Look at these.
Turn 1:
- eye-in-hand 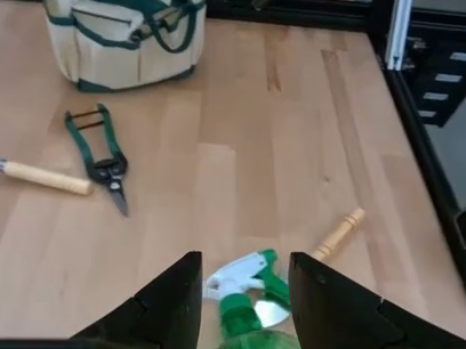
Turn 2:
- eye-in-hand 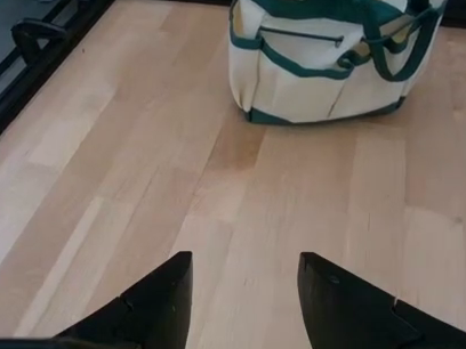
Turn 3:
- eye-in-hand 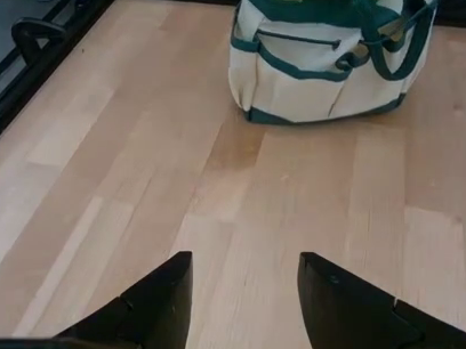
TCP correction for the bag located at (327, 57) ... 8.8 cm to the right, then 6.5 cm up
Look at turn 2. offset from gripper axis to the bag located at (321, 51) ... 8.3 cm to the right, then 7.0 cm up
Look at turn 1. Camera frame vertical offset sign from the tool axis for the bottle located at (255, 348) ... down
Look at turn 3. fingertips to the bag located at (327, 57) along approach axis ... 23.8 cm
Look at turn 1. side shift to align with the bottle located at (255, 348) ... 2.3 cm to the right
